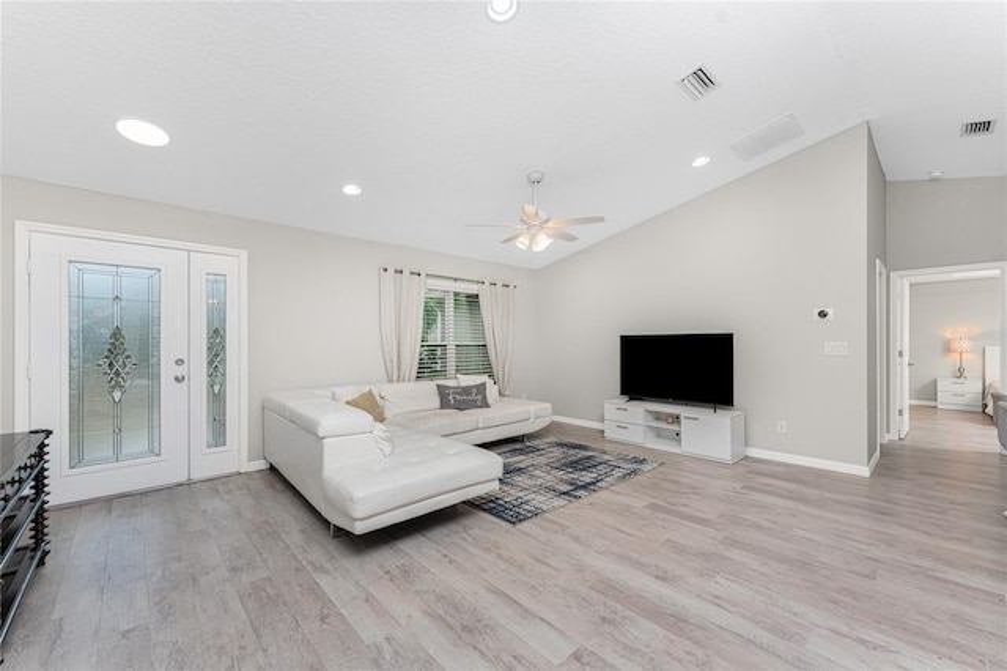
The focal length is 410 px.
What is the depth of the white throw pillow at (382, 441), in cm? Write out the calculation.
Edge pixels: (375, 421), (390, 455)
Real span ≈ 27.1 cm
Span in the image = √((390 − 375)² + (455 − 421)²) = 37 px
Depth = focal length × real span ÷ span in the image = 410 × 27.1 ÷ 37 = 300.3 cm
